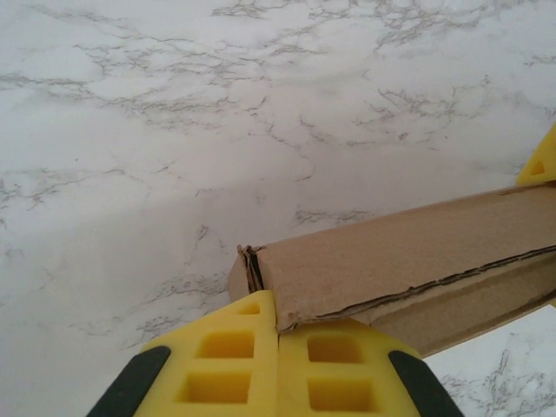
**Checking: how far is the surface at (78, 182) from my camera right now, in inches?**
About 11.5 inches.

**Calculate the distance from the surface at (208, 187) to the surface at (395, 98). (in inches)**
About 9.0 inches.

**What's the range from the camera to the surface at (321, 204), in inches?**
About 12.2 inches.

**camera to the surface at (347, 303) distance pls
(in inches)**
About 3.2 inches.

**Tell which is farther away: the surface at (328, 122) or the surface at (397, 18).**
The surface at (397, 18).

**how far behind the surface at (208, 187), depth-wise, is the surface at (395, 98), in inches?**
About 2.8 inches.

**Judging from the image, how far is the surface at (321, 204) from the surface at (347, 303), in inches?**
About 9.1 inches.

